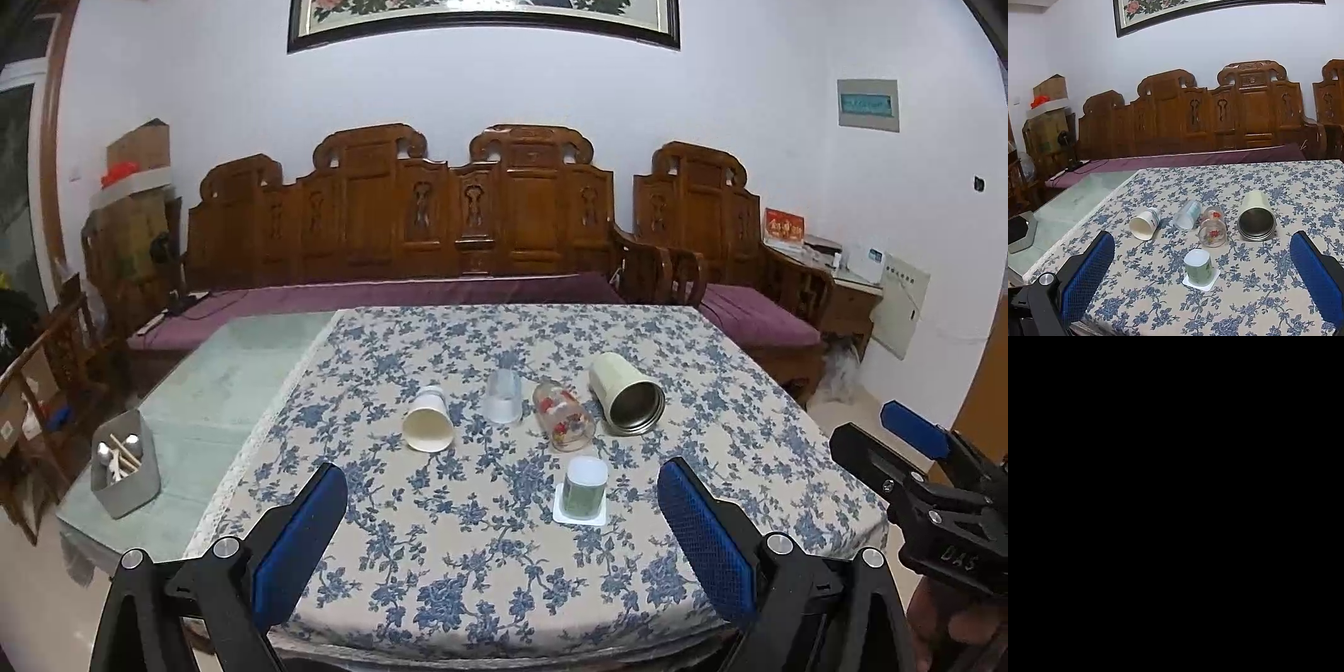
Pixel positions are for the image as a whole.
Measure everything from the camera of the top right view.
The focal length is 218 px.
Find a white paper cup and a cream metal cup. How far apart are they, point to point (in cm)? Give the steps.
White paper cup: pixel (1144, 223), depth ≈ 53.9 cm
Cream metal cup: pixel (1256, 216), depth ≈ 50.3 cm
Difference in the image plane ≈ 28.1 cm
Depth difference = 53.9 - 50.3 = 3.6 cm
Total distance = √(difference in the image plane² + depth difference²) = √(28.1² + 3.6²) = 28.3 cm
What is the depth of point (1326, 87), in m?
1.328
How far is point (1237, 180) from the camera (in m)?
0.818
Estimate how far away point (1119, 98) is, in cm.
182.5
